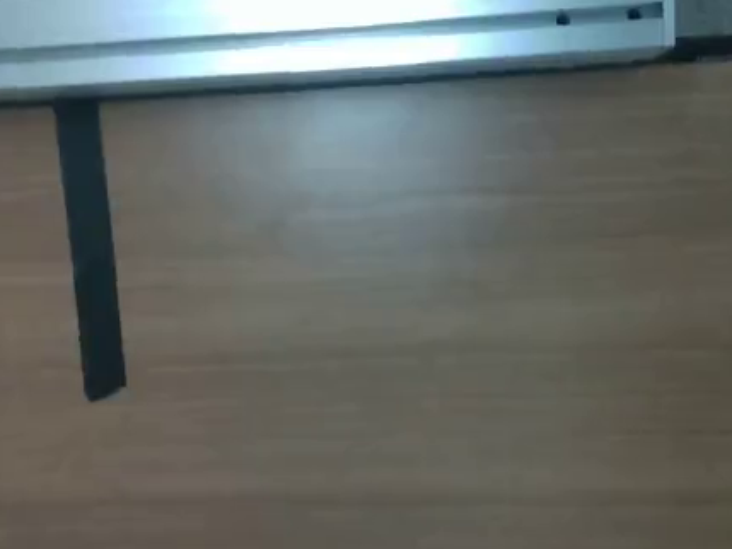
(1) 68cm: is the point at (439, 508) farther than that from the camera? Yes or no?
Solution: no
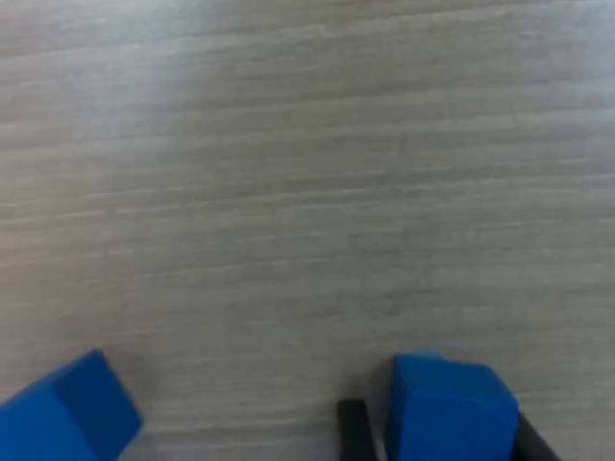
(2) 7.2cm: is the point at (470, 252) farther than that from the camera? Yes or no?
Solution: yes
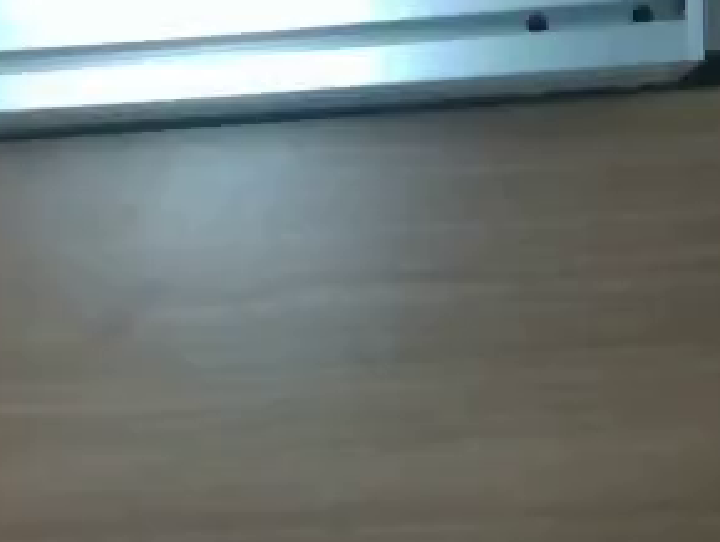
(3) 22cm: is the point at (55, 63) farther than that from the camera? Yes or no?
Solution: yes
